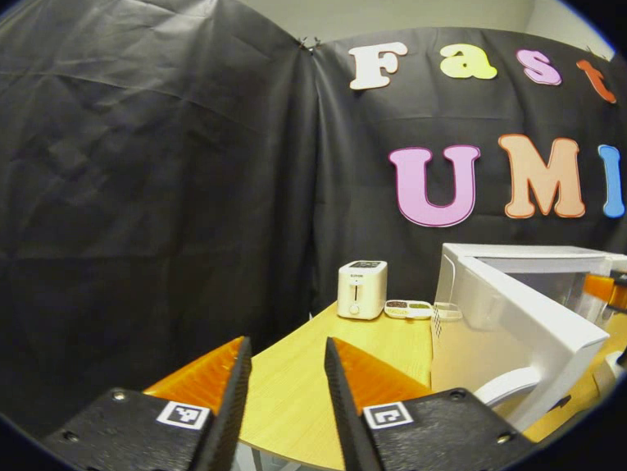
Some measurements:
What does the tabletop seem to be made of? It seems to be made of light-coloured wood or a wood-look material.
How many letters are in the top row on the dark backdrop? There are four letters in the top row.
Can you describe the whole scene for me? A gripper with two orange and black fingers reaches toward a light wooden table that holds a white toaster, a small white tray and a large white box-like appliance with its door open. Behind the table hangs a dark sheet decorated with colourful letters.
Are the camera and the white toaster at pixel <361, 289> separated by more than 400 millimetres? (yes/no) Yes.
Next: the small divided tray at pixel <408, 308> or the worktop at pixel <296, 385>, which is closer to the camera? worktop
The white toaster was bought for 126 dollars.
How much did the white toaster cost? The white toaster cost 126 dollars.
